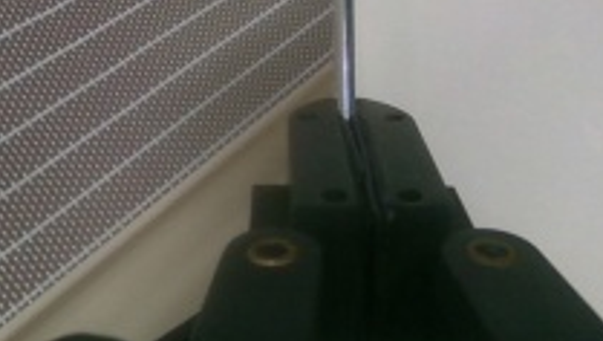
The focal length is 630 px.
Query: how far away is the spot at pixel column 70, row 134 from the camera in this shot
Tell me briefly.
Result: Looks like 0.177m.
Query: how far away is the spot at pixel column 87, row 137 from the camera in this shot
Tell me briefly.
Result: Looks like 0.179m.
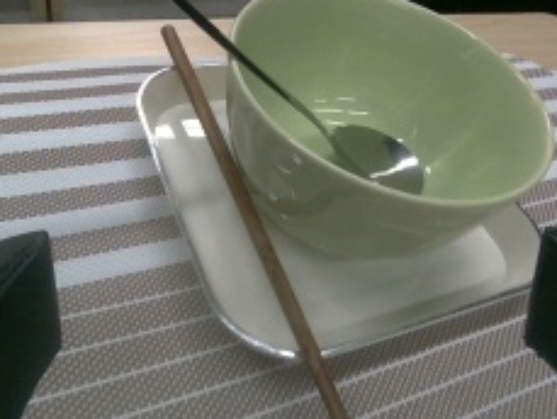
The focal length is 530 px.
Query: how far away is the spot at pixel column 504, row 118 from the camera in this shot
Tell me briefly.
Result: Looks like 0.215m.
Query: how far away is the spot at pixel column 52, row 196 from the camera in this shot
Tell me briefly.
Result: Looks like 0.203m.
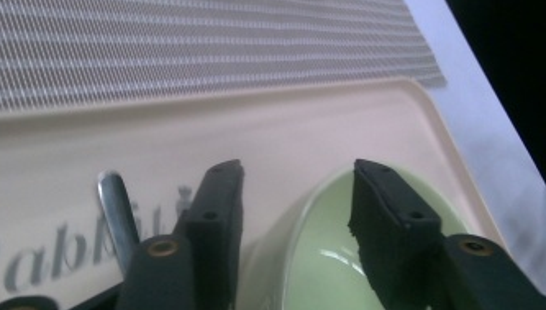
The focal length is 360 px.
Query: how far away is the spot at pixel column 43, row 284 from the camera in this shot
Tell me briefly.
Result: Looks like 0.112m.
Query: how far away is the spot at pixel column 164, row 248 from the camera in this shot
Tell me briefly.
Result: Looks like 0.067m.
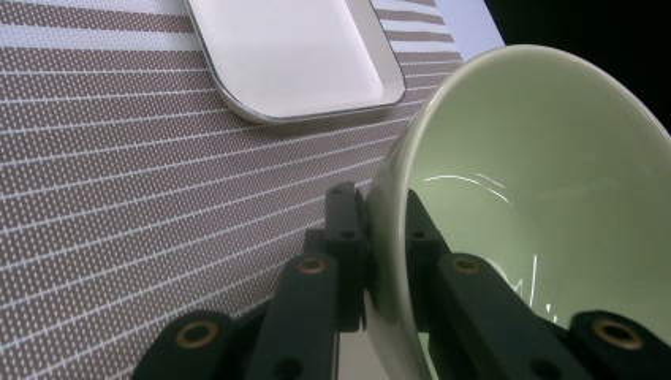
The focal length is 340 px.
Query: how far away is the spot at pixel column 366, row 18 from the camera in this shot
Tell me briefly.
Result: Looks like 0.272m.
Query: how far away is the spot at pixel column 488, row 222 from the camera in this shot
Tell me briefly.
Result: Looks like 0.151m.
